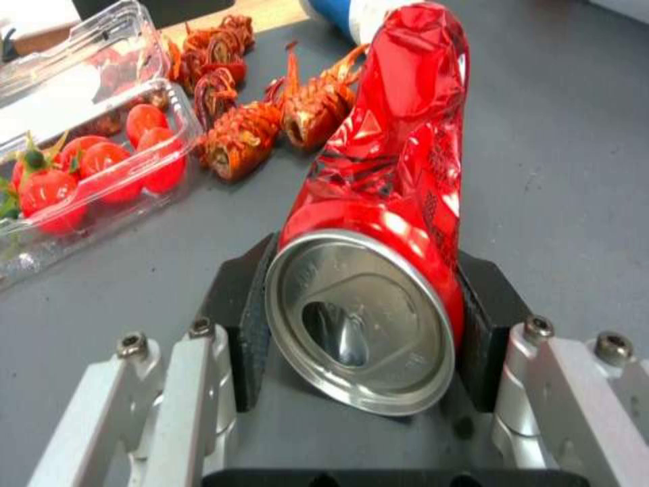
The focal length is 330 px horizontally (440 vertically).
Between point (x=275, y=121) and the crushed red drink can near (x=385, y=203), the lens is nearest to the crushed red drink can near (x=385, y=203).
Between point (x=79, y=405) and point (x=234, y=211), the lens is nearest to point (x=79, y=405).
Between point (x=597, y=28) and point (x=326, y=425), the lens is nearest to point (x=326, y=425).
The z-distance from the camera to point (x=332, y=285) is 3.6 inches.
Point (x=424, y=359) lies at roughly 3.6 inches from the camera.
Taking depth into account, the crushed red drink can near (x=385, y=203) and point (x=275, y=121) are 5.1 inches apart.
